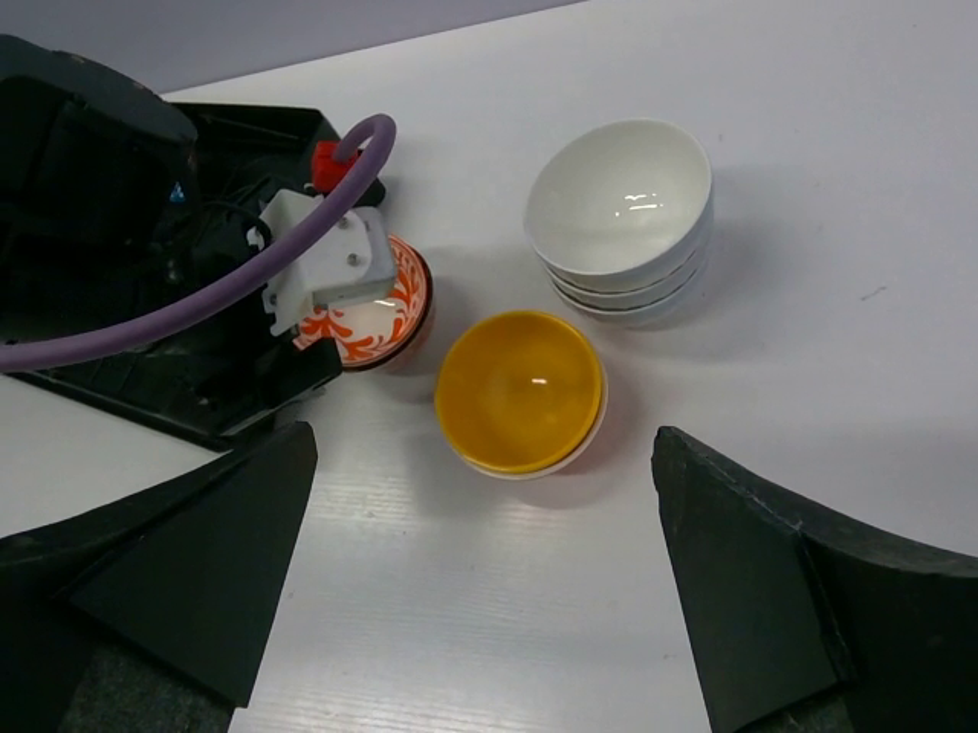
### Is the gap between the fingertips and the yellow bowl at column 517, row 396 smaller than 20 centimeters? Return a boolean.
False

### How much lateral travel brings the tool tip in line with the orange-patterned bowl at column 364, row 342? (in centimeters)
Left by 10.8 centimeters.

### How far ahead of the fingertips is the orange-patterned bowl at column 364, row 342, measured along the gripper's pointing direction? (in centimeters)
Around 24.4 centimeters.

